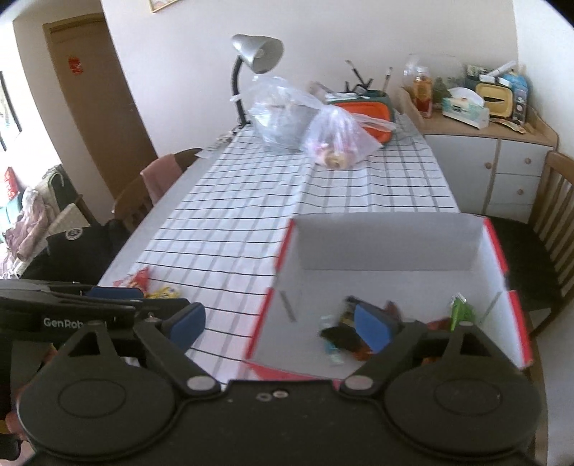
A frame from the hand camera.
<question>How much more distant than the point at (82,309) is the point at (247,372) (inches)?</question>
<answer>9.1</answer>
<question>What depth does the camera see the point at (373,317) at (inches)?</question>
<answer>4.3</answer>
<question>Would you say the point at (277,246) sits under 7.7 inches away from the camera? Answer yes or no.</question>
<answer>No.</answer>
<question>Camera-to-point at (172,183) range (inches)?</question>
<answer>38.6</answer>
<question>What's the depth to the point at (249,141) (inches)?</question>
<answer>35.8</answer>
